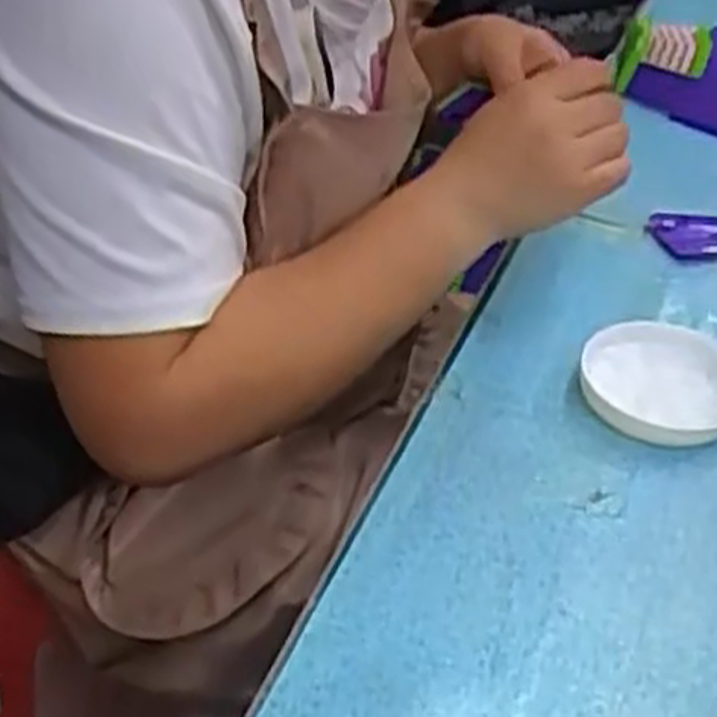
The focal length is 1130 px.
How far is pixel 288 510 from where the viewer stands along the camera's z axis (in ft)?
2.455

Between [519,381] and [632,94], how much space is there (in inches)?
15.30

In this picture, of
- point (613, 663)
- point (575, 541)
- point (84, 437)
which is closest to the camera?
point (613, 663)

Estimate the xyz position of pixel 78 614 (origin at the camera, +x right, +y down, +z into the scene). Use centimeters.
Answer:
(-20.3, 18.6, 81.0)

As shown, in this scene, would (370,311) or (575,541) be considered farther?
(370,311)

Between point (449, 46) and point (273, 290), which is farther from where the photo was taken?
point (449, 46)

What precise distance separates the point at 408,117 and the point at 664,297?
7.79 inches

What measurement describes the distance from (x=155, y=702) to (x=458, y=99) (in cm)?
53.5

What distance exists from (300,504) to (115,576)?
0.446ft

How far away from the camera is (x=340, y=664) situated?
49.0 centimetres

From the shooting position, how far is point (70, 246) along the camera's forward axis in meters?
0.578

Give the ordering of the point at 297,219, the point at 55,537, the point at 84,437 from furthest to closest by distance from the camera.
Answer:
the point at 55,537 > the point at 297,219 > the point at 84,437

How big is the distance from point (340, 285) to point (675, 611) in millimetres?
255

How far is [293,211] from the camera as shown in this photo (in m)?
0.690

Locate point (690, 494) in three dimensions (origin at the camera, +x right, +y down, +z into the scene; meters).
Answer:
(0.172, 0.071, 0.587)

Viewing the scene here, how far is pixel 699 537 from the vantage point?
56.1 cm

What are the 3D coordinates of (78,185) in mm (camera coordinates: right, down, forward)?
(-140, -86, 565)

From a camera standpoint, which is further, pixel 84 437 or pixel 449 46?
pixel 449 46

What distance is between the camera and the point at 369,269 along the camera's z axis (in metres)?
0.650

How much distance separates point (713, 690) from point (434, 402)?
218 mm

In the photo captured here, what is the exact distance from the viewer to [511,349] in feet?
2.208

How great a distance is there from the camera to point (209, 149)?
59.3 cm

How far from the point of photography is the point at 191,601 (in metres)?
0.739
